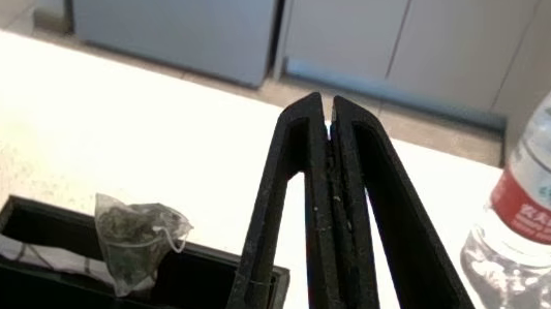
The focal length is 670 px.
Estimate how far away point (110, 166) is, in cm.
50.9
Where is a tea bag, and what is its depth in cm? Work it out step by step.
Pixel: (138, 237)
Opposite edges: (129, 293), (145, 204)
Apparent size = sqrt((145 - 129)**2 + (293 - 204)**2) = 90 px
Actual size ~ 4.5 cm
Depth = focal length * actual size / apparent size = 670 * 4.5 / 90 = 33.5 cm
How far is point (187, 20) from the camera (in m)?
2.02
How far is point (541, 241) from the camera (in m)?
0.45
